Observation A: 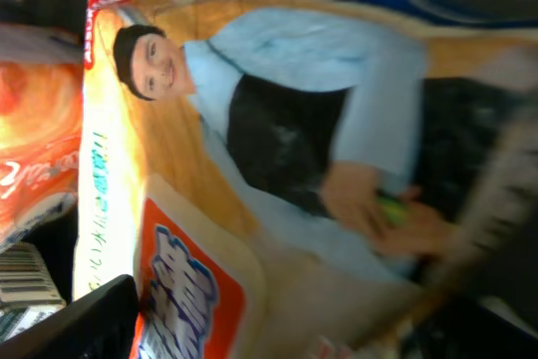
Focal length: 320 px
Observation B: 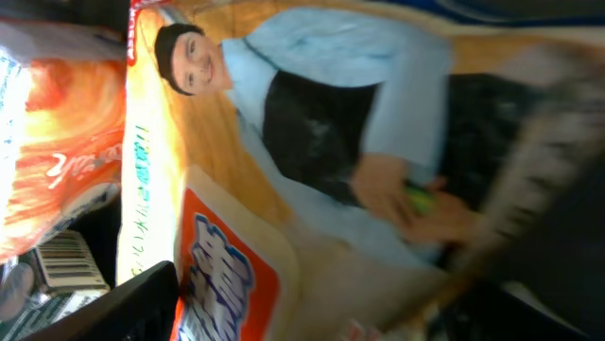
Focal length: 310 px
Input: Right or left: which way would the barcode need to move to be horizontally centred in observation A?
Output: Right
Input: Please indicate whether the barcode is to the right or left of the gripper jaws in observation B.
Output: Left
